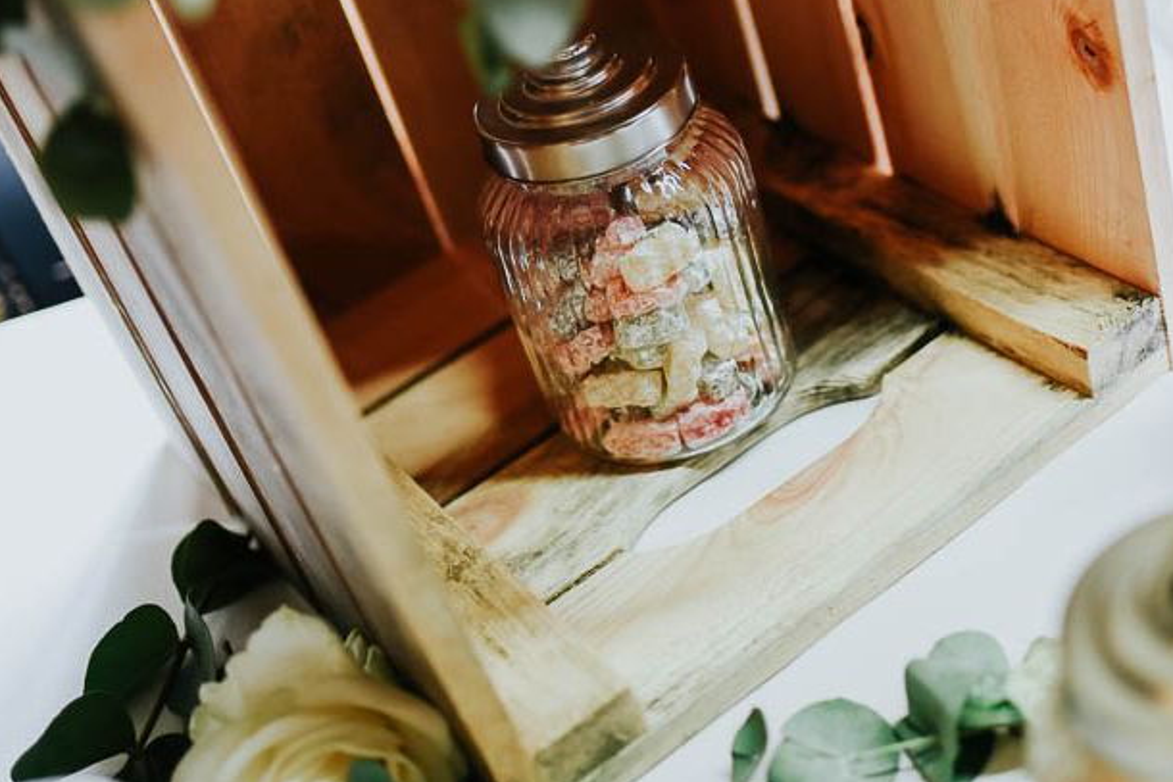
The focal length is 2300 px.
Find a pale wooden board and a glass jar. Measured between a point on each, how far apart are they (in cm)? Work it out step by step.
Pale wooden board: at (297, 389), depth: about 73.4 cm
Glass jar: at (633, 252), depth: about 92.3 cm
Gap in the image plane: about 12.4 cm
Depth gap = 92.3 - 73.4 = 18.9 cm
Total distance = sqrt(gap in the image plane^2 + depth gap^2) = sqrt(12.4^2 + 18.9^2) = 22.6 cm
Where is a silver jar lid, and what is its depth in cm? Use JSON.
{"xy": [587, 110], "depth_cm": 92.0}
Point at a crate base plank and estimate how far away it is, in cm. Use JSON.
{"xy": [820, 542], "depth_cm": 90.8}
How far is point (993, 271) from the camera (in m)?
0.99
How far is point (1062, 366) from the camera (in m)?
0.94
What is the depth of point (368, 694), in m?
0.82
